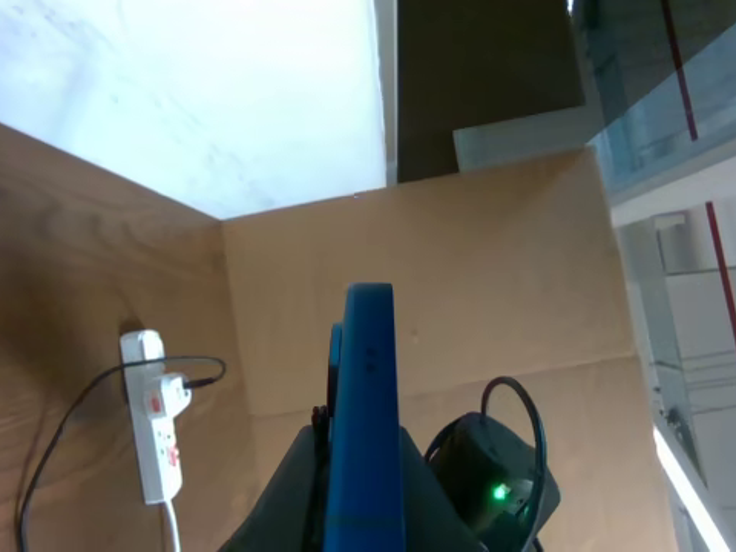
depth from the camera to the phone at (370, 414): 7.8 cm.
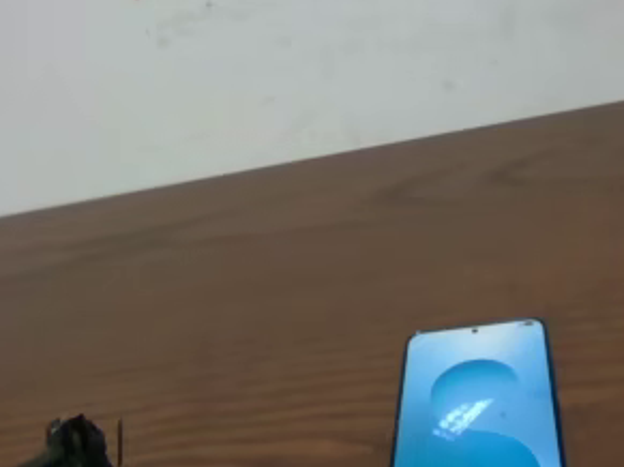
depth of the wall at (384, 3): 55.5 cm.
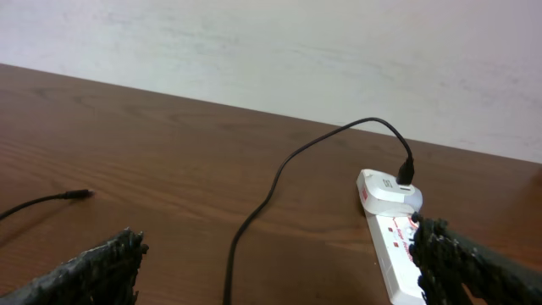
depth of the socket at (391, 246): 28.5 cm.
